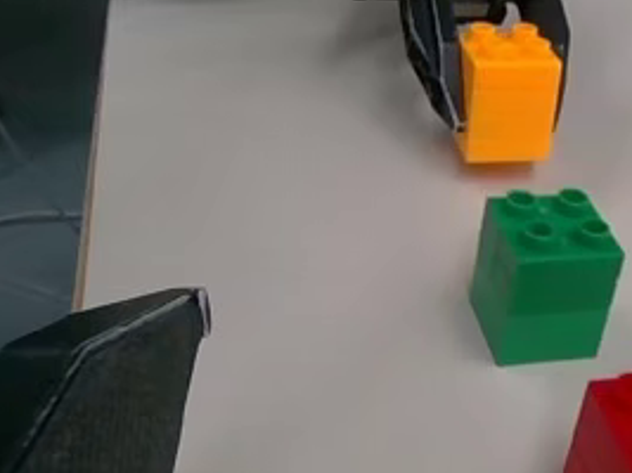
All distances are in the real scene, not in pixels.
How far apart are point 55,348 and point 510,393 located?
176 millimetres

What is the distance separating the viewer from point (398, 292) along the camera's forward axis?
10.63 inches

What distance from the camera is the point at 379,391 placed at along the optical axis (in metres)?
0.236

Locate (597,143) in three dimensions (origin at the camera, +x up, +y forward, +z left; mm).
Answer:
(36, 348, -108)

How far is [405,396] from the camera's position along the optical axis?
0.773ft

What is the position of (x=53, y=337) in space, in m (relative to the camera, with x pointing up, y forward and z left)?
(-0.008, 0.081, 0.021)

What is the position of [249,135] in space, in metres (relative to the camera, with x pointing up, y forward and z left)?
(0.036, 0.341, 0.022)

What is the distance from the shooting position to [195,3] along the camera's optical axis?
43.3 cm

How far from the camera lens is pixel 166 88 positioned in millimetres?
367

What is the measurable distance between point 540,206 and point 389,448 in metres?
0.076

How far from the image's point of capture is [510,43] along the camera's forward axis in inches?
11.88

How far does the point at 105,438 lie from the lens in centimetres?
7.7

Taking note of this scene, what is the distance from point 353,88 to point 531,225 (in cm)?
15.7

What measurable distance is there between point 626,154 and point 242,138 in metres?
0.142

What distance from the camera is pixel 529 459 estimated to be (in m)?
0.217

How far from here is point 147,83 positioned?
36.9 centimetres
